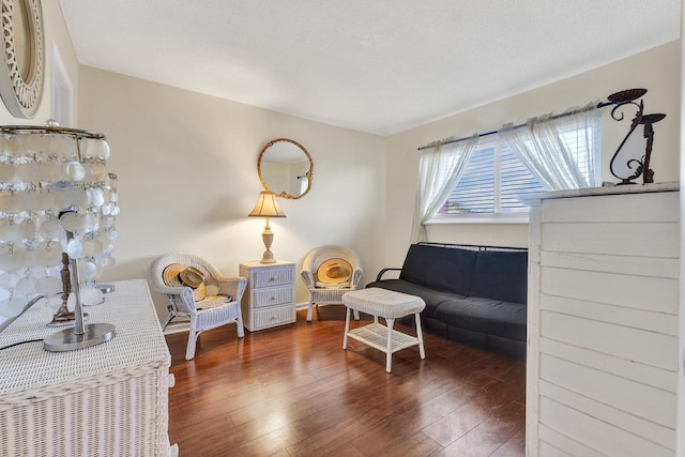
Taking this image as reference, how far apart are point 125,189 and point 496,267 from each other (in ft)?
11.5

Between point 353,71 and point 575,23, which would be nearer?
point 575,23

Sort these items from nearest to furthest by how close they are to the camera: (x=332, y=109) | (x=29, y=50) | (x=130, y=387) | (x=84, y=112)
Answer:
(x=130, y=387)
(x=29, y=50)
(x=84, y=112)
(x=332, y=109)

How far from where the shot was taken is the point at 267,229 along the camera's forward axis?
338 centimetres

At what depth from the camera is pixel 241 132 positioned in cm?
338

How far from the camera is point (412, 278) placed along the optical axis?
362 centimetres

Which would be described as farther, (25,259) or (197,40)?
(197,40)

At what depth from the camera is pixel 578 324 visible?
105 centimetres

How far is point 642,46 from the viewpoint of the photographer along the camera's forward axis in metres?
2.29

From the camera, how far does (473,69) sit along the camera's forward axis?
103 inches

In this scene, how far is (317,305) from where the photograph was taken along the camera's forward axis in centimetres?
359

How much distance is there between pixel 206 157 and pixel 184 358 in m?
1.89

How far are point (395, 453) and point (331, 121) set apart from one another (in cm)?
351

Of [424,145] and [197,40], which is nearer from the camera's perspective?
[197,40]

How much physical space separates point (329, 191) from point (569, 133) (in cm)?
258

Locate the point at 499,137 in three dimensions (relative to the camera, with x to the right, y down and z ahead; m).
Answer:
(1.64, -0.95, 3.24)

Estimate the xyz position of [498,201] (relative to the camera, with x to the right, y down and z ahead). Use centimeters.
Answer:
(165, -28, 329)

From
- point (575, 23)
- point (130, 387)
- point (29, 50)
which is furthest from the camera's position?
point (575, 23)

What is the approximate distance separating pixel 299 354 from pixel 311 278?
1.07 metres

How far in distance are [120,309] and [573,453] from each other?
1705mm

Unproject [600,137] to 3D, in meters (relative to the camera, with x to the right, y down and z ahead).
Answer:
(2.12, -0.75, 2.54)

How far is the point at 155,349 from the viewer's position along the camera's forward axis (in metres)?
0.82

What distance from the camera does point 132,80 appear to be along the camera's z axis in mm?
2791
